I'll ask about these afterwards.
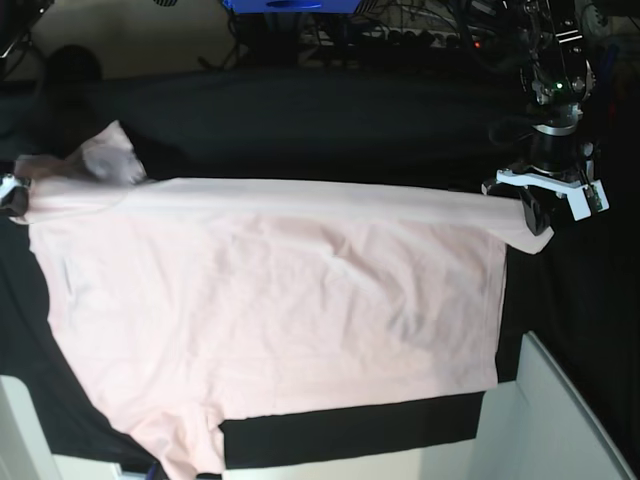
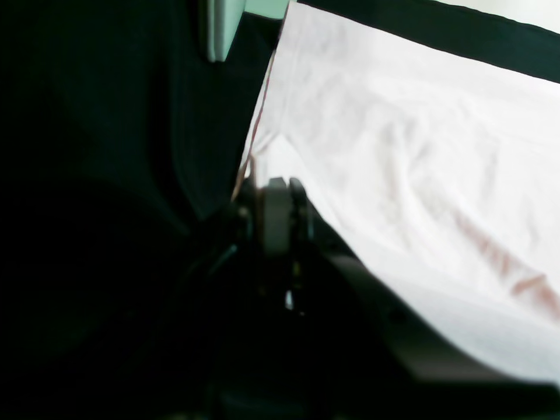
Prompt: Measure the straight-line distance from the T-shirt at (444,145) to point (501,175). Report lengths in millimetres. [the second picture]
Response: ~64 mm

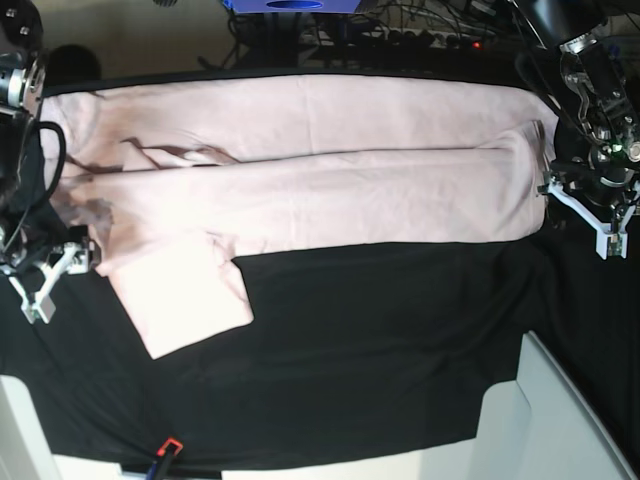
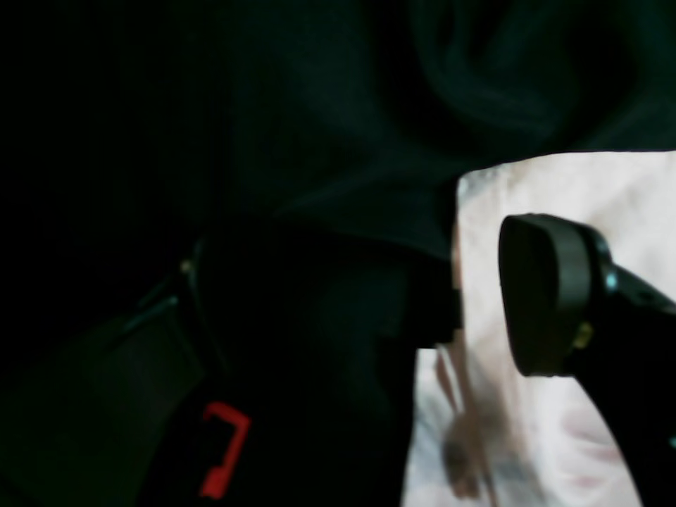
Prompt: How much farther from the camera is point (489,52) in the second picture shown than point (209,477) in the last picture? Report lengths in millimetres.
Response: 169 mm

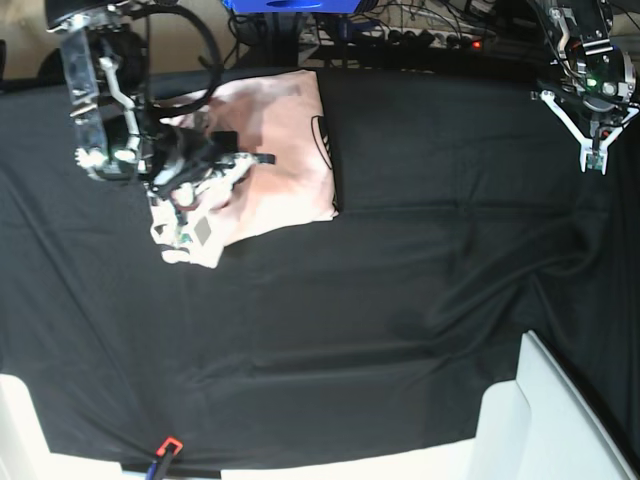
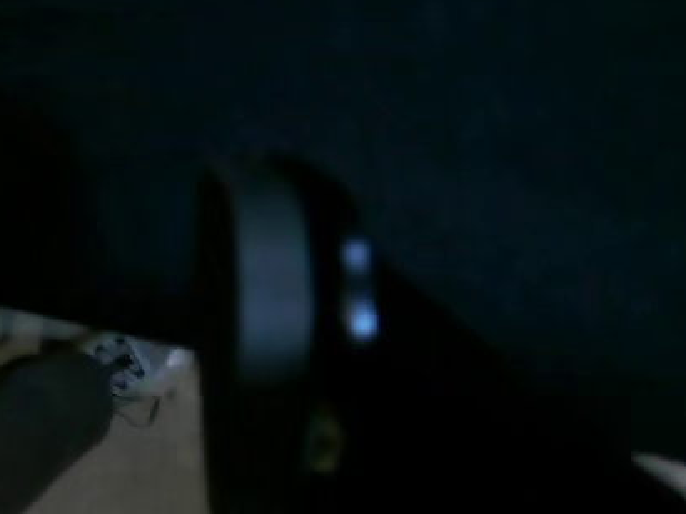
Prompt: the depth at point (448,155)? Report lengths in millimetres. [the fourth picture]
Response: ~206 mm

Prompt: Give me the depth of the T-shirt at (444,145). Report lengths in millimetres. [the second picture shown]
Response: ~337 mm

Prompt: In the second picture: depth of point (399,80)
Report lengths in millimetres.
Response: ~372 mm

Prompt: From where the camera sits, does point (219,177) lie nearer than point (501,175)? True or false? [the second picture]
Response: true

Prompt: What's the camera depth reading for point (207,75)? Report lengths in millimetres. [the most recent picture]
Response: ~155 mm

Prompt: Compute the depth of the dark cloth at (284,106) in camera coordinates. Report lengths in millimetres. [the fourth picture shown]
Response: ~226 mm

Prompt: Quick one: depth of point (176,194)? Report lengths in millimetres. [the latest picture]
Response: ~163 mm

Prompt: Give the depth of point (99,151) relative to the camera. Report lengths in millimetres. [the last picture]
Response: ~164 mm

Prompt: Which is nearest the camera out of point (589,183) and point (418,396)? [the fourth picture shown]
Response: point (589,183)

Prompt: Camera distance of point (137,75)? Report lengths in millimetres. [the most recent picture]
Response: ~158 mm

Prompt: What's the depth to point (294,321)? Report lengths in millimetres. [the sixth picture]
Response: ~81 mm

